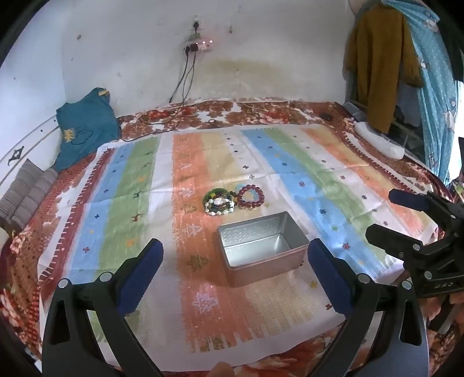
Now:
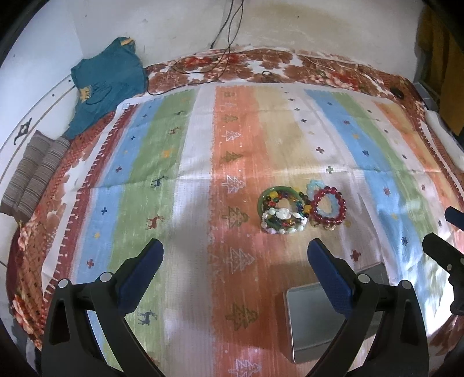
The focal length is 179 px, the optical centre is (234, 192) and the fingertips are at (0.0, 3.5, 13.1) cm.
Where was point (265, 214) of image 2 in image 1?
[207, 204]
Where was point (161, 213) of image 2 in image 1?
[141, 212]
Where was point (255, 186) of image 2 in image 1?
[201, 192]
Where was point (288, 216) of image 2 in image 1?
[221, 202]
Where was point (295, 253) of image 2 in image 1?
[229, 224]
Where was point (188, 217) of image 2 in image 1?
[158, 212]
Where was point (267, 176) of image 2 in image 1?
[208, 186]
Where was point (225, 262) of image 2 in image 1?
[184, 231]
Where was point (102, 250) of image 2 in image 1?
[96, 240]
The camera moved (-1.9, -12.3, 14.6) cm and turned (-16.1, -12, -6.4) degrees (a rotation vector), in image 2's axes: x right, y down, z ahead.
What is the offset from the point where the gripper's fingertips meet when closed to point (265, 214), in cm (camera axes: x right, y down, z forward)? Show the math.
Match in image 1: (207, 204)
Lens distortion: small
With the camera's turn undone = (207, 204) rotated by (16.1, 12, 6.4) degrees = (246, 152)
Shift in y = 152 - 214 = -62 px
Pixels from centre = 152 - 192 = -40 px
Depth = (focal length * move down - pixels from centre * move ahead) / shift = (179 * (-12.3) - (-40) * 14.6) / (-62) = (-2201.7 - (-584)) / (-62) = -1617.7 / (-62) = 26.1 cm
Right of the camera = (x - centre x) * depth / focal length = (265 - 234) * 26.1 / 179 = 4.5 cm
Down from the camera = (y - centre y) * depth / focal length = (214 - 192) * 26.1 / 179 = 3.2 cm
Offset = (right, down, depth) - fingertips = (4.5, 3.2, 26.1) - (0.0, 3.5, 13.1) = (4.5, -0.3, 13.0) cm
Would the fingertips close on that exact spot? no
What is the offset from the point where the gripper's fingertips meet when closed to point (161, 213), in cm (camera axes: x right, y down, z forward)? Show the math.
Match in image 1: (141, 212)
Lens distortion: large, but it mostly cancels out here
With the camera's turn undone = (141, 212) rotated by (16.1, 12, 6.4) degrees = (185, 154)
Shift in y = 154 - 213 = -59 px
Pixels from centre = 154 - 192 = -38 px
Depth = (focal length * move down - pixels from centre * move ahead) / shift = (179 * (-12.3) - (-38) * 14.6) / (-59) = (-2201.7 - (-554.8)) / (-59) = -1646.9 / (-59) = 27.9 cm
Right of the camera ≈ -12.1 cm
Down from the camera ≈ 3.5 cm
Offset = (right, down, depth) - fingertips = (-12.1, 3.5, 27.9) - (0.0, 3.5, 13.1) = (-12.1, 0.0, 14.8) cm
Would the fingertips close on that exact spot? no
